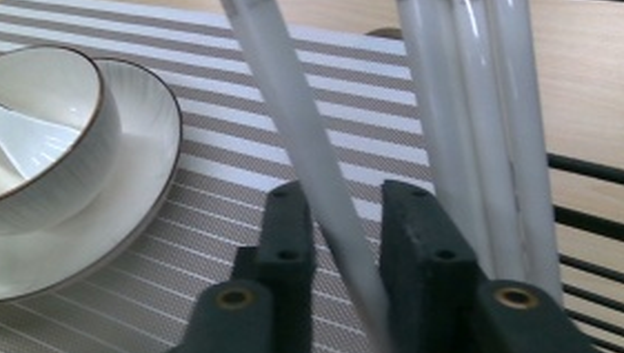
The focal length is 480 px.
Input: Camera-to-point at x=183, y=52 range? No need to be exact.
Output: ~15 in.
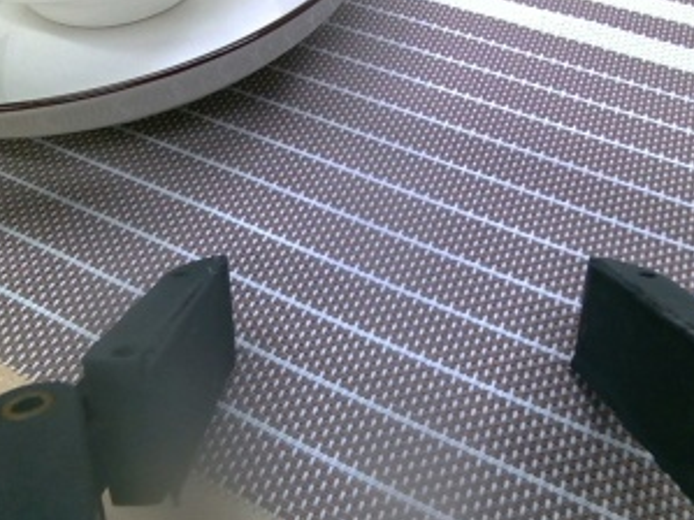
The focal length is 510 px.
Input: Camera-to-point at x=532, y=42 range? No need to be exact.
Output: ~6 in.
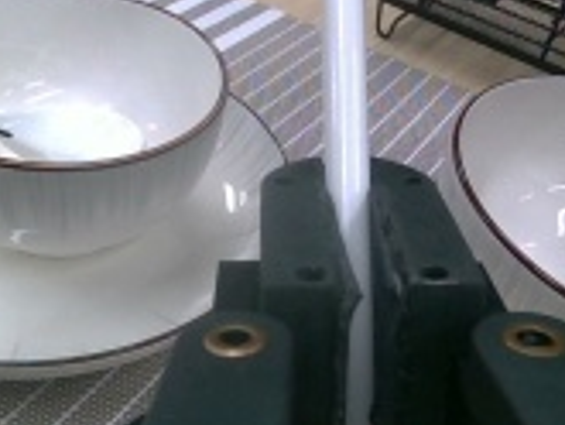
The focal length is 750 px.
Input: Camera-to-point at x=124, y=310 range? No need to be exact.
Output: ~10 in.
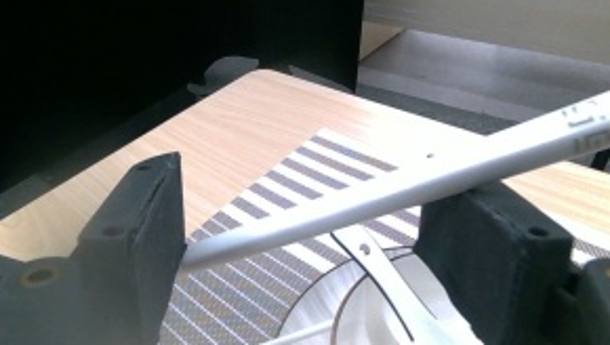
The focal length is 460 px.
Input: Camera-to-point at x=127, y=51 range? No need to be exact.
Output: ~55 in.
